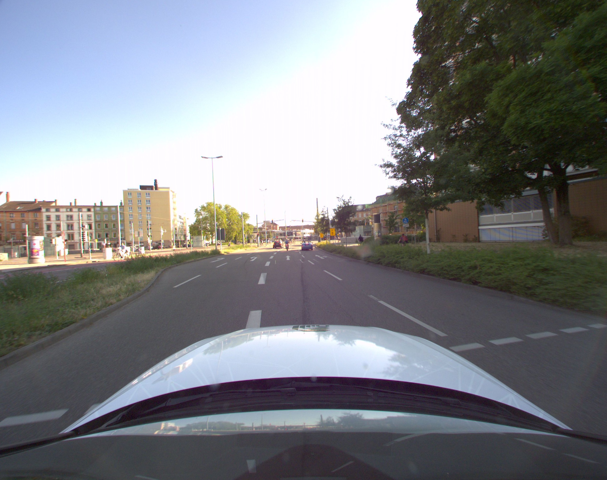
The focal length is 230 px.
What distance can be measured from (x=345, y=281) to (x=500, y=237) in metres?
23.7

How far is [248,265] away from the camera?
14.7 metres

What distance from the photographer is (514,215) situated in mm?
22230

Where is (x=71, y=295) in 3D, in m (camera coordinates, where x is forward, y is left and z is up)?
(6.64, 6.91, -1.63)

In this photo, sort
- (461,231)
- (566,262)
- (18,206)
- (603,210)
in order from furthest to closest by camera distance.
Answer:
(18,206) > (461,231) > (603,210) > (566,262)

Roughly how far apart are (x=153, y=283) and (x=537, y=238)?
29521 mm

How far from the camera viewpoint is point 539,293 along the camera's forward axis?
193 inches

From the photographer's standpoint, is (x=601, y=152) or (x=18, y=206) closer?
(x=601, y=152)

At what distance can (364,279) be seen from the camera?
844cm

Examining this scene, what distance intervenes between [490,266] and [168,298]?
8.84 meters

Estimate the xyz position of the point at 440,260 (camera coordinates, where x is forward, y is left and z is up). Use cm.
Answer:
(815, -478, -79)

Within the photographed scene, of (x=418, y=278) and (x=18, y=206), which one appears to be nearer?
(x=418, y=278)

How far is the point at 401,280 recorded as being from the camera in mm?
8060

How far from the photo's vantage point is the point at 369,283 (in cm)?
777

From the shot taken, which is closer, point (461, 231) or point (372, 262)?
point (372, 262)

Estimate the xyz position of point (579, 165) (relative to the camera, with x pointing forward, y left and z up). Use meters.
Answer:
(8.39, -10.02, 2.67)

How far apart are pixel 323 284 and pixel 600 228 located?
24071mm

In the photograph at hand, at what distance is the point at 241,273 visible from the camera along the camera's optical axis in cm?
1093

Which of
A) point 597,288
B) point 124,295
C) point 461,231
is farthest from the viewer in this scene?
point 461,231

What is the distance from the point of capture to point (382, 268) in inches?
444

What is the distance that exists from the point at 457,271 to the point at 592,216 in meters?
20.8

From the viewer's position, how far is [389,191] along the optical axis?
421 inches

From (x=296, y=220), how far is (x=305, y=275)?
42.6 m
